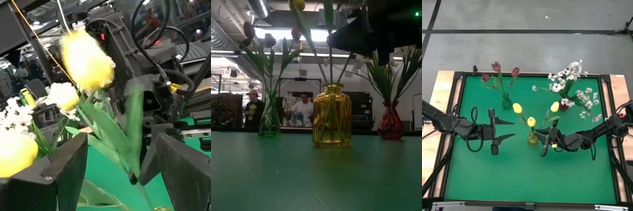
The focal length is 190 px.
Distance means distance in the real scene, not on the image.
range the spot at pixel [33, 25] to the spot at pixel [156, 176] = 9.9 ft.
the spot at pixel [156, 176] depth from viewpoint = 1.5 ft.
straight-line distance the spot at pixel [3, 167] to the spot at pixel [13, 62] = 11.0 ft.
the spot at pixel [1, 63] distance from lens = 10.1 ft.
